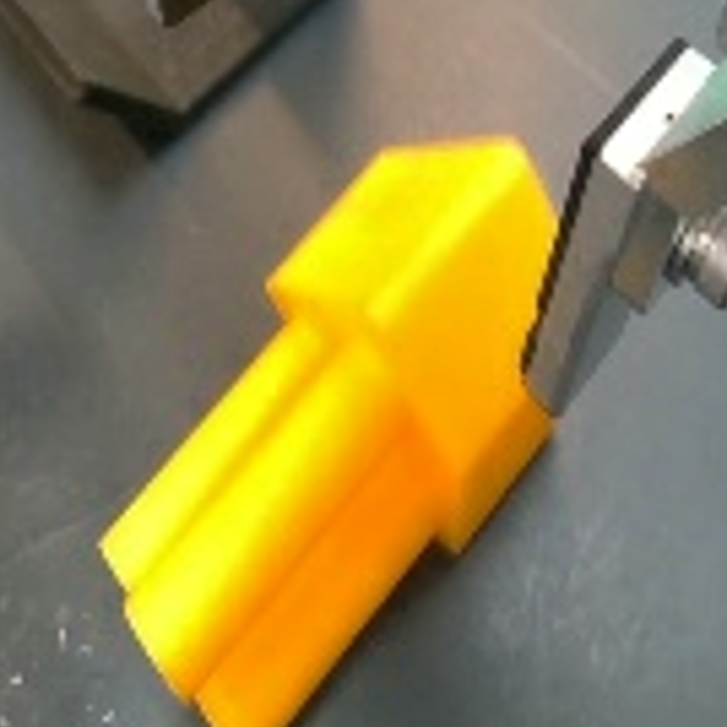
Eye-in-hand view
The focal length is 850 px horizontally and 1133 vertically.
[request] Is point (637, 577) or point (420, 425) the nearer one?
[reply] point (420, 425)
[request] What's the camera depth reading for point (246, 610)?
[reply] 0.16 m
[request] distance from camera to point (214, 718)?
[reply] 0.18 m
[request] Depth to point (279, 561), please.
[reply] 0.16 m
[request] From point (246, 610), how far is point (420, 425)?
[reply] 0.04 m
[request] Range to point (632, 702)?
[reply] 0.20 m
